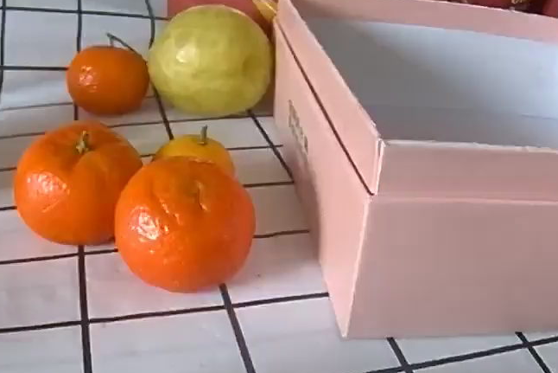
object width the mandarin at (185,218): 4.5 centimeters.
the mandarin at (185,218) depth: 20.1 centimeters.
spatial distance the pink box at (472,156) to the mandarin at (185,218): 8.9 centimeters.
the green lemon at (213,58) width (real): 6.3 centimeters.
